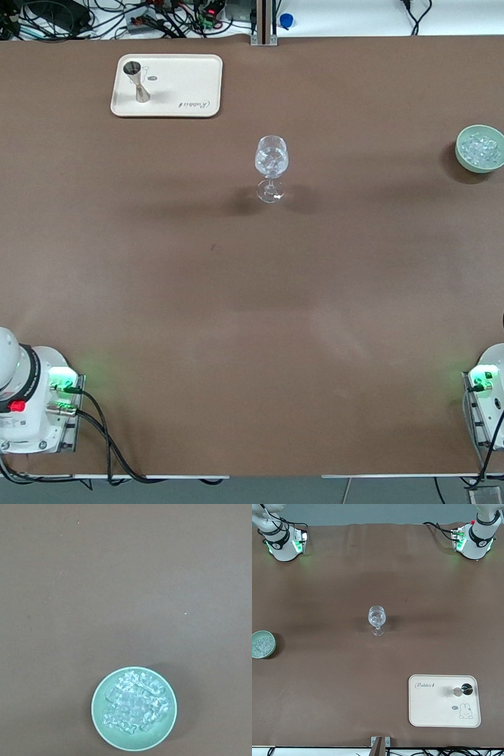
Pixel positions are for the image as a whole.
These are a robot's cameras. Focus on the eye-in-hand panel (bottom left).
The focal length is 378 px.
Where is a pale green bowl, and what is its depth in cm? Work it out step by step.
Location: (102, 721)
Edges: (91, 709), (176, 709)
Size in the image = 176 − 91 = 85 px
Physical size ≈ 13.7 cm
Distance = focal length × physical size ÷ size in the image = 378 × 13.7 ÷ 85 = 60.9 cm
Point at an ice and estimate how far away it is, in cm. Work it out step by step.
Location: (134, 708)
Edges: (113, 728), (158, 680)
Size in the image = √((158 − 113)² + (728 − 680)²) = 66 px
Physical size ≈ 10.9 cm
Distance = focal length × physical size ÷ size in the image = 378 × 10.9 ÷ 66 = 62.4 cm
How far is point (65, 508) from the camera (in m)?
0.625
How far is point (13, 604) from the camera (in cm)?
62.8
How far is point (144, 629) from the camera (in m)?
0.639
